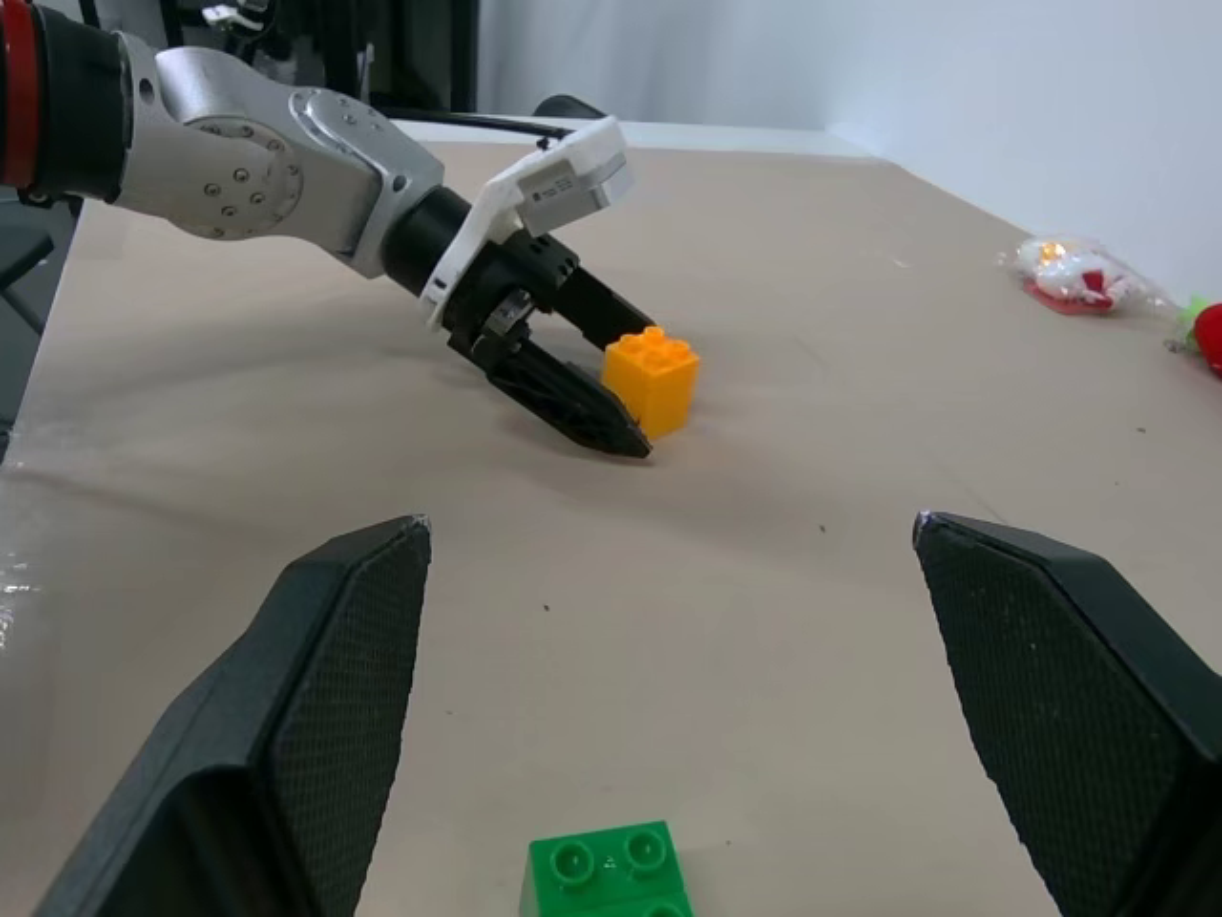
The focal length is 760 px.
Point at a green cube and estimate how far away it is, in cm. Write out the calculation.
Position in the image: (617, 870)
Endpoints: (527, 869), (678, 869)
Size in pixels = 678 - 527 = 151 px
True size ≈ 3.2 cm
Depth = focal length × true size / size in pixels = 760 × 3.2 / 151 = 16.1 cm
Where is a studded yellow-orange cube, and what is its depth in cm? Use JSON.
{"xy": [652, 367], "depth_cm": 32.8}
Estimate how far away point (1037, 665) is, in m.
0.08
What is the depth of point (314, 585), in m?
0.07
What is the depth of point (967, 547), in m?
0.09
